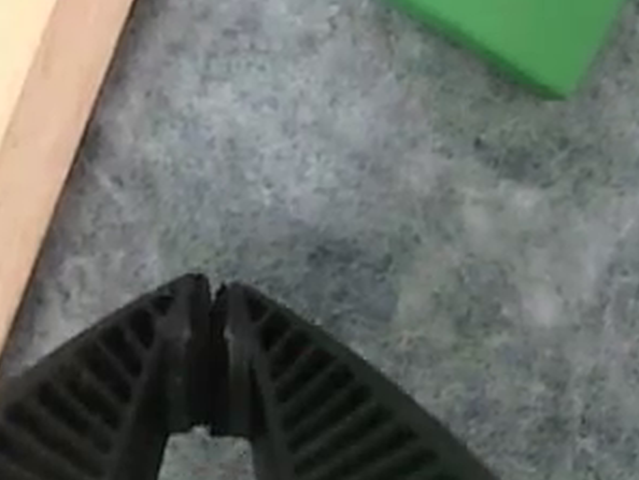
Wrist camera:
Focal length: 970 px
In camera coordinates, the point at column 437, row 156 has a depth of 15.7 centimetres.
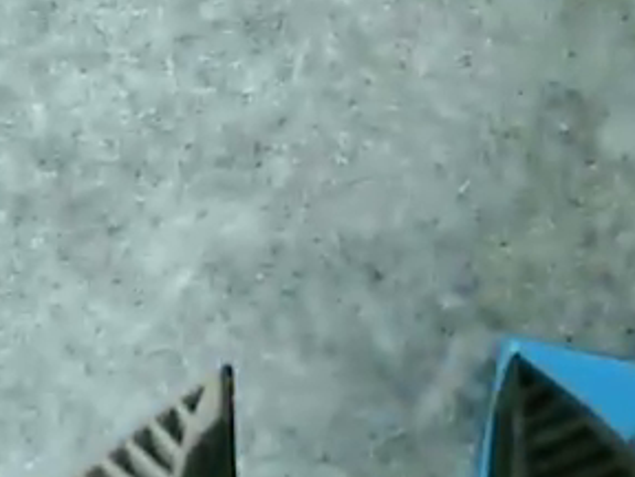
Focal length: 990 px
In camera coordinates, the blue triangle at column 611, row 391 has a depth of 15.9 centimetres.
